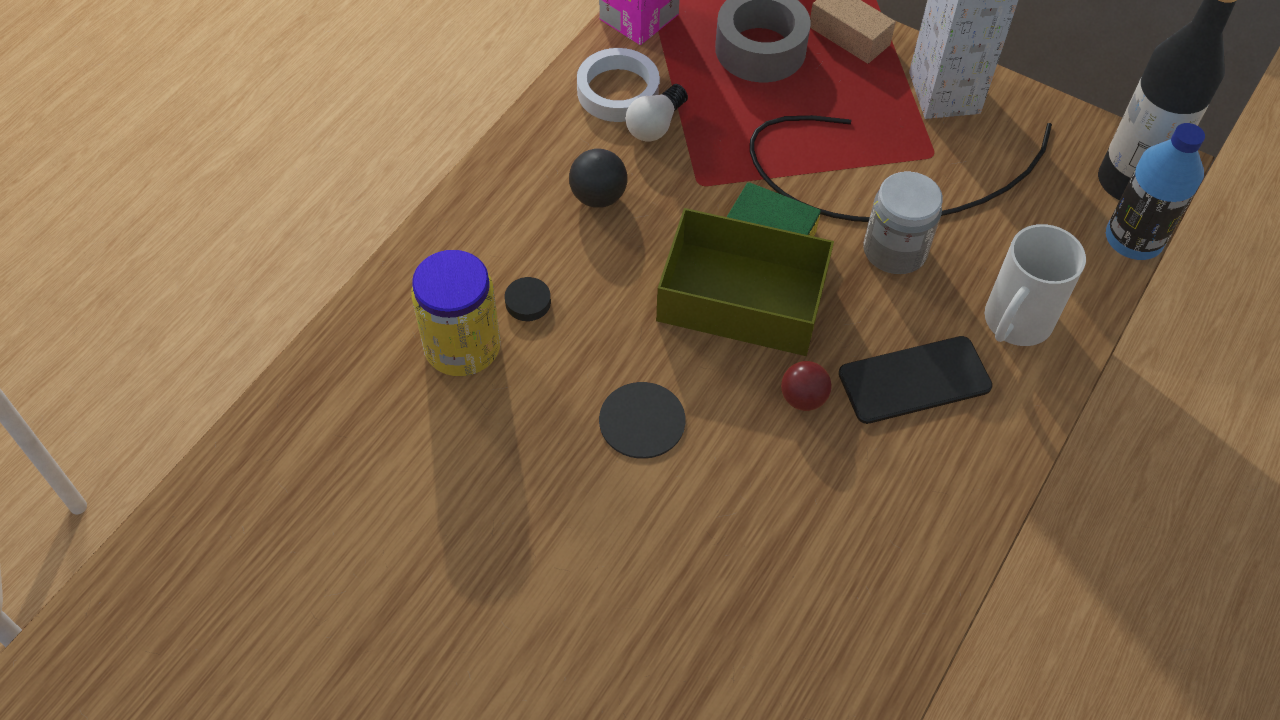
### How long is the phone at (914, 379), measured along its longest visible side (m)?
0.15

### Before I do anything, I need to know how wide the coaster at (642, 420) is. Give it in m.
0.09

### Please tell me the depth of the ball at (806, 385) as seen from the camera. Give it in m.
1.33

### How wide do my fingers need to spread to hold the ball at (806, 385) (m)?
0.05

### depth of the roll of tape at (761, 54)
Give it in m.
1.59

